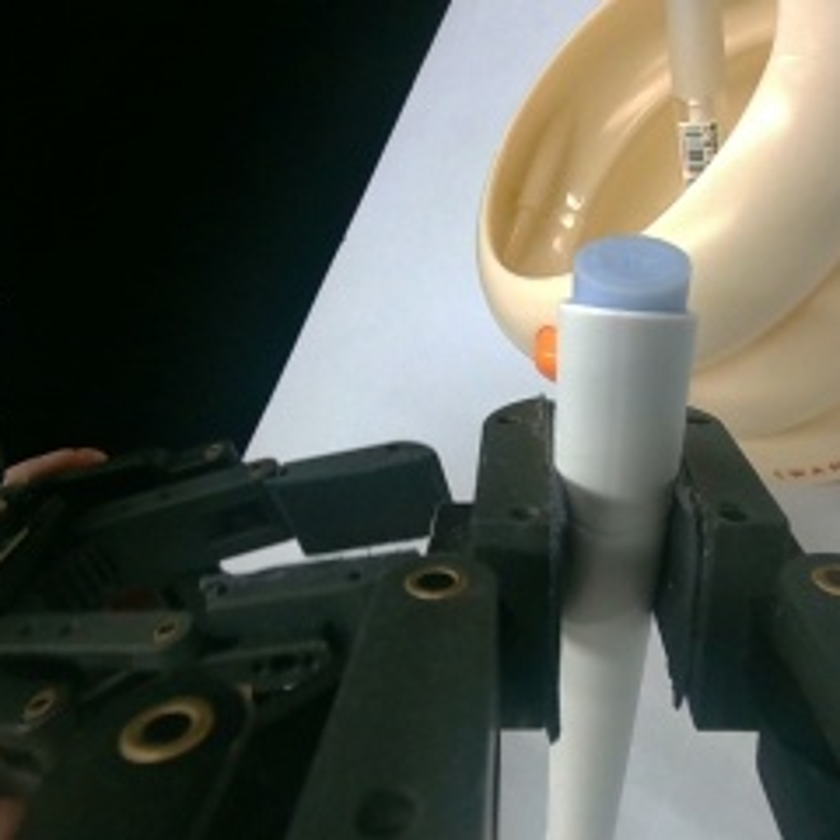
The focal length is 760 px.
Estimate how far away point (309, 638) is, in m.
0.133
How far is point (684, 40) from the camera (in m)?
0.160
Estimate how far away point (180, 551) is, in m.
0.184
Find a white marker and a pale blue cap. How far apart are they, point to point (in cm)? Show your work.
White marker: at (628, 323), depth ~ 7.9 cm
Pale blue cap: at (631, 271), depth ~ 8.0 cm
Offset in the image plane ~ 0.6 cm
Depth offset = 8.0 - 7.9 = 0.1 cm
Distance = sqrt(offset in the image plane**2 + depth offset**2) = sqrt(0.6**2 + 0.1**2) = 0.6 cm
